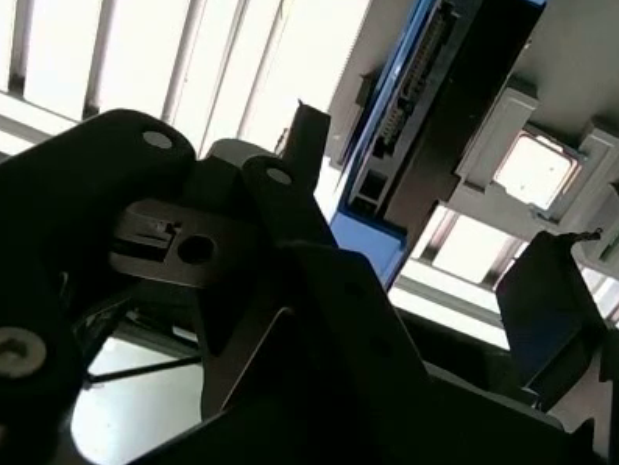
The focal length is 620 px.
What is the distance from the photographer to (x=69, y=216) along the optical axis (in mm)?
84

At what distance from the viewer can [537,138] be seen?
28.9 cm

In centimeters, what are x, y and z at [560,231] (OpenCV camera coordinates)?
(13.0, 0.0, 30.8)

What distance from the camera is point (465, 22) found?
0.137 metres

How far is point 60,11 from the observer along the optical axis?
0.315m

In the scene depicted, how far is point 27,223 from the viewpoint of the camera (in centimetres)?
7.9

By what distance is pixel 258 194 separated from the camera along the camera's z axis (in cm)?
10.7

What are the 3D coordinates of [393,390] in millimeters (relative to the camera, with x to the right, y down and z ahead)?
(10, 19, 72)

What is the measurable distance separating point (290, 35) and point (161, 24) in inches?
2.50

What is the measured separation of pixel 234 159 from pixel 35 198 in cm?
4.5

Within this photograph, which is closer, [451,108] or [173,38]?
[451,108]

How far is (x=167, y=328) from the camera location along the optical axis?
1.341 metres

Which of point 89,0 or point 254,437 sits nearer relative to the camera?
point 254,437

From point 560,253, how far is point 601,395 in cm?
5.4

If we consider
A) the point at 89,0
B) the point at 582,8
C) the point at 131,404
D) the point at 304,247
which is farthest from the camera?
the point at 131,404

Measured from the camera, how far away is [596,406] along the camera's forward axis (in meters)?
0.096

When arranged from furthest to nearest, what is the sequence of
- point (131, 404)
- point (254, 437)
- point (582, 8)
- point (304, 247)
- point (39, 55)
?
1. point (131, 404)
2. point (39, 55)
3. point (582, 8)
4. point (304, 247)
5. point (254, 437)

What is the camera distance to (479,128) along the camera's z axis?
149 mm

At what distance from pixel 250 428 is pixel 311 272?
0.024 meters

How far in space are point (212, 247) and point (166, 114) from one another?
0.246 metres

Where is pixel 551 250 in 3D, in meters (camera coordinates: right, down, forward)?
(0.059, 0.004, 0.145)

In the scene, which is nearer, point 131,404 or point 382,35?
point 382,35

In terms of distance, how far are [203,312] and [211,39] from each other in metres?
0.227
